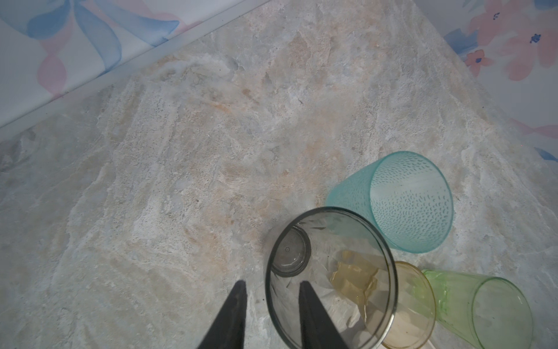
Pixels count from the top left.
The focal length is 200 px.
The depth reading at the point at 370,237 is 136 mm.
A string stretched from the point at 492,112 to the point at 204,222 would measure 514 mm.
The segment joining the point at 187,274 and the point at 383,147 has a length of 318 mm.
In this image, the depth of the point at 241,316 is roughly 82 mm.
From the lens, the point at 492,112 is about 348 mm away.
